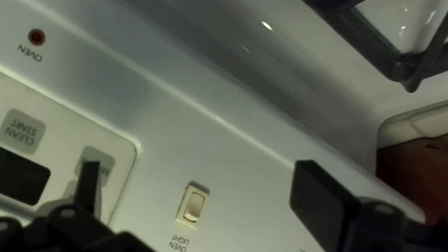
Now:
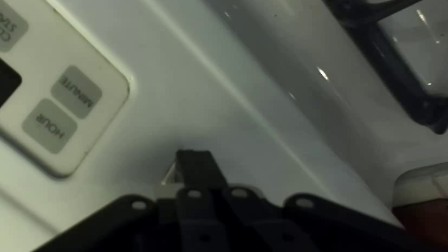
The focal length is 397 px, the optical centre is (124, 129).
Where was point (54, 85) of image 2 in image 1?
[76, 167]
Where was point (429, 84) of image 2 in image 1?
[400, 46]
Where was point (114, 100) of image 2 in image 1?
[125, 162]
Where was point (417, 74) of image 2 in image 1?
[389, 37]
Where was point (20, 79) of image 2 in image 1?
[49, 172]
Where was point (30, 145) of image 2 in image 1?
hidden
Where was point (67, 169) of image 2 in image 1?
hidden
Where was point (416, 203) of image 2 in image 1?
[399, 144]
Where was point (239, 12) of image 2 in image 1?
[216, 13]
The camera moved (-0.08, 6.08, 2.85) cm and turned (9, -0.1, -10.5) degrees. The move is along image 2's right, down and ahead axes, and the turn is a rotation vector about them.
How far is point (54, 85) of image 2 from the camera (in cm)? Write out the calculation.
In image 1: (76, 167)
Lens distortion: small
With the camera's turn undone = (76, 167) rotated by (-9, 0.1, 10.5) degrees = (63, 221)
Disparity in y = 221 - 85 = 136 px
Pixels from centre = 221 - 129 = 92 px
Depth = (focal length * move down - pixels from centre * move ahead) / disparity = (397 * 6.08 - 92 * 2.85) / 136 = (2413.76 - 262.2) / 136 = 2151.56 / 136 = 15.8 cm
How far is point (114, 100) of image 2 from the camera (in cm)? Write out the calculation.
In image 1: (125, 162)
Lens distortion: small
With the camera's turn undone = (125, 162) rotated by (-9, 0.1, 10.5) degrees = (114, 225)
Disparity in y = 225 - 100 = 125 px
Pixels from centre = 225 - 129 = 96 px
Depth = (focal length * move down - pixels from centre * move ahead) / disparity = (397 * 6.08 - 96 * 2.85) / 125 = (2413.76 - 273.6) / 125 = 2140.16 / 125 = 17.1 cm
